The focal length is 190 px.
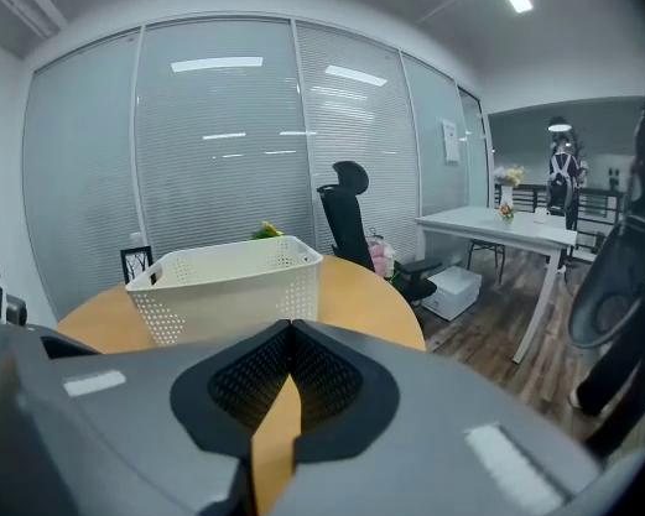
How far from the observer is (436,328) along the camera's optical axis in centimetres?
128.6

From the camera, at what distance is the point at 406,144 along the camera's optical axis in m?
1.383

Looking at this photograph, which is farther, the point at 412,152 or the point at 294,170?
the point at 412,152

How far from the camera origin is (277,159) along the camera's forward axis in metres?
1.000

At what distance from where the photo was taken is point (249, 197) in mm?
998

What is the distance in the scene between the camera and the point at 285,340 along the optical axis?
0.343 feet

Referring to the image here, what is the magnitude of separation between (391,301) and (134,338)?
23.08 inches

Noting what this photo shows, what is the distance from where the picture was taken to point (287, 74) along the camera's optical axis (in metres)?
0.848

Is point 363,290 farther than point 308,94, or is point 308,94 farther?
point 308,94

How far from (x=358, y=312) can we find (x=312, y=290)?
0.140 m

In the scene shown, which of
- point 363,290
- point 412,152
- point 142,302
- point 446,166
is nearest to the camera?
point 142,302

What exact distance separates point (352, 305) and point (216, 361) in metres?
0.395

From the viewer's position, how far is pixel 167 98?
60.5cm

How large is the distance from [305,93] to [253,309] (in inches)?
51.35

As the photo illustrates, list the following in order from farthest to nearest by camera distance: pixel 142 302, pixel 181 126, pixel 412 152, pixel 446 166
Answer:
1. pixel 446 166
2. pixel 412 152
3. pixel 181 126
4. pixel 142 302

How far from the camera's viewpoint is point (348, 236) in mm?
880

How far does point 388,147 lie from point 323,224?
0.822 meters

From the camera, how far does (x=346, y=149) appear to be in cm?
116.4

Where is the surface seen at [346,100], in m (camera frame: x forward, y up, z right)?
(1.059, 1.094, 0.204)

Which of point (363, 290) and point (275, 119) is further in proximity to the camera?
point (275, 119)

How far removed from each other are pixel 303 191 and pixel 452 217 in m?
1.105

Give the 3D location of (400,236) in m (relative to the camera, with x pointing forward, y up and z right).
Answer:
(1.605, 0.172, 0.684)

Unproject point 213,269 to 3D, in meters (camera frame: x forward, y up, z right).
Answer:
(0.458, -0.037, -0.293)
